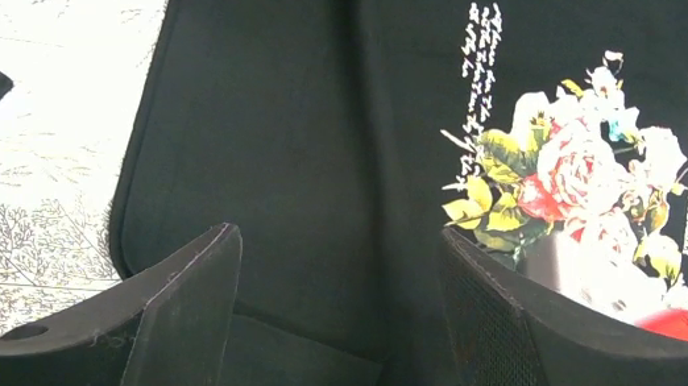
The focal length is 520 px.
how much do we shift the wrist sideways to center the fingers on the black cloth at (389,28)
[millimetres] right: 30 millimetres
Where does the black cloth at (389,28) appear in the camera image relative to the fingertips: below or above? above
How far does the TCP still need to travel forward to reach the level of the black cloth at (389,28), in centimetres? 18.6 centimetres
